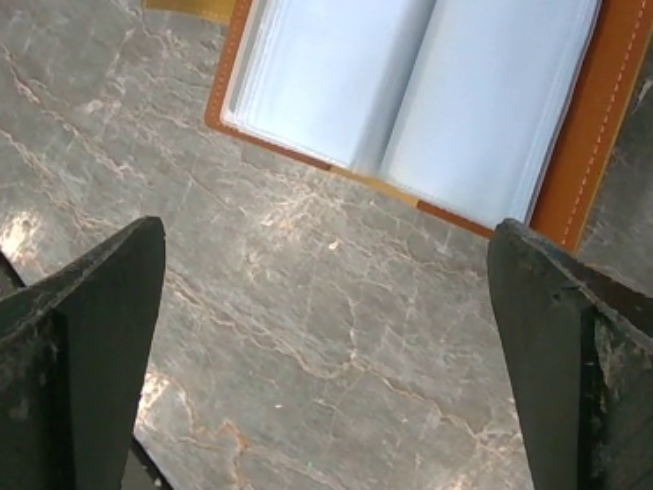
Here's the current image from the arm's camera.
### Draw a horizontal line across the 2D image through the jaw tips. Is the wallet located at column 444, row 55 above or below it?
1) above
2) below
1

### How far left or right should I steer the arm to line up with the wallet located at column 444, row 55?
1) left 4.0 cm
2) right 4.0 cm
2

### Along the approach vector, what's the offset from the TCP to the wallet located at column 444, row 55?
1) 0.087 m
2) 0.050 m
1

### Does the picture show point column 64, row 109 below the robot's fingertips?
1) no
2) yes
1

